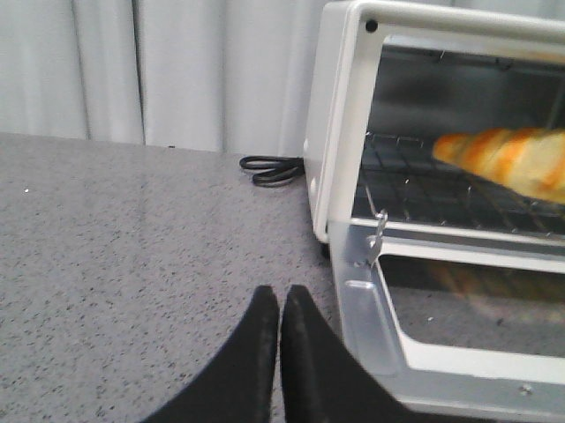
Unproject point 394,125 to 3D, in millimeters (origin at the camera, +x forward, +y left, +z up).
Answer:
(535, -136, 84)

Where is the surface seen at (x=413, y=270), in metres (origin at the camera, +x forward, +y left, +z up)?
(0.383, -0.114, -0.067)

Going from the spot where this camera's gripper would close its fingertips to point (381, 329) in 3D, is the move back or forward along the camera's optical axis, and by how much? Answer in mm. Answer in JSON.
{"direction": "forward", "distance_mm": 133}

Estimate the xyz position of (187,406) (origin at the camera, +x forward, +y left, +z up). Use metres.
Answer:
(0.063, 0.014, -0.030)

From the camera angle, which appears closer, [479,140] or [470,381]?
[470,381]

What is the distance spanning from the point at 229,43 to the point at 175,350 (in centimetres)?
40.6

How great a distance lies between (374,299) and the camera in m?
0.273

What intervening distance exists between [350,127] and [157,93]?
0.350 metres

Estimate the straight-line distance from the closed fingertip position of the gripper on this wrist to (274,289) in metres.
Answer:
0.225

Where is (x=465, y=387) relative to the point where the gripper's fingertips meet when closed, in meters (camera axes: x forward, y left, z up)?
(0.101, -0.091, -0.063)

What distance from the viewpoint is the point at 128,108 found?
59.4 cm

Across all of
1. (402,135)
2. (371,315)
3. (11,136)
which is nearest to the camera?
(371,315)

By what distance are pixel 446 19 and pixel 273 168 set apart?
316 mm

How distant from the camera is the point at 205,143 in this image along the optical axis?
61.6cm

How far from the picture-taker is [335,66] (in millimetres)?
317

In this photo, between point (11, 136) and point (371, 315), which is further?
point (11, 136)

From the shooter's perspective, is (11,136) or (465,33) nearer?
(465,33)

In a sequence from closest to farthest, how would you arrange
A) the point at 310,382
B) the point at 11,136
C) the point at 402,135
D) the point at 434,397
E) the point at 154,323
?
the point at 310,382 → the point at 434,397 → the point at 154,323 → the point at 402,135 → the point at 11,136

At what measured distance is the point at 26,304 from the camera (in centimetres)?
29.8

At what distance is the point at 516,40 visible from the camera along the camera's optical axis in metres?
0.299

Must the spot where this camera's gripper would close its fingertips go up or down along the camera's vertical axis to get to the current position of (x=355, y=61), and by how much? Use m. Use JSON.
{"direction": "up", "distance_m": 0.125}

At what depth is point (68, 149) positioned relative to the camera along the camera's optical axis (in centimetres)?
58.3

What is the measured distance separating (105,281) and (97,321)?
4.5cm

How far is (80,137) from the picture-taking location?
24.42 inches

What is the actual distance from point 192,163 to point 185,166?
14 mm

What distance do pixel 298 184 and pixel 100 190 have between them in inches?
9.03

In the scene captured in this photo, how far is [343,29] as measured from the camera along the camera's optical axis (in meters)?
0.294
